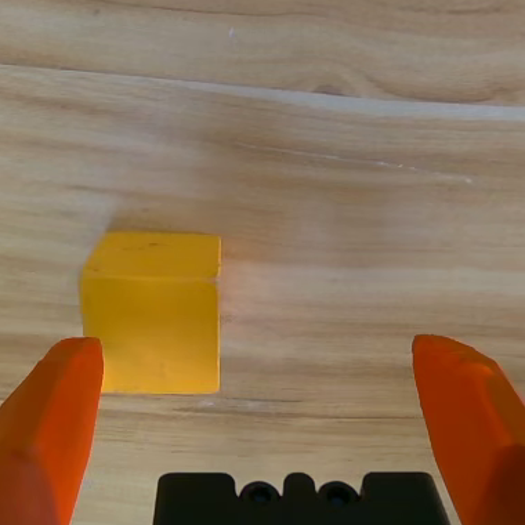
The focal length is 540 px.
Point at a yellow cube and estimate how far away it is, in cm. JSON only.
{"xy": [149, 299], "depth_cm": 15.2}
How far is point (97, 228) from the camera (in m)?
0.183
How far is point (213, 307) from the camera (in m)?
0.153
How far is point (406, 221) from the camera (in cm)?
18.4
